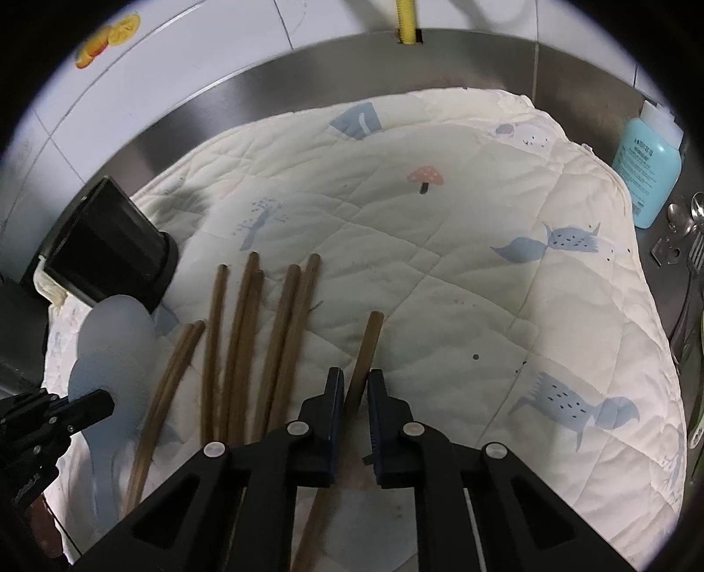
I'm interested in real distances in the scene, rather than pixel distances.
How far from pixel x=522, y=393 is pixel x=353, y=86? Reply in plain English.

0.304 m or so.

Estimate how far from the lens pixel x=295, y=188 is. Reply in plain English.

0.215 m.

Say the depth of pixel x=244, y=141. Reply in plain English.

Pixel x=244, y=141 sits about 0.227 m away.

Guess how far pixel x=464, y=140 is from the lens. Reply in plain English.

It's about 0.198 m away.

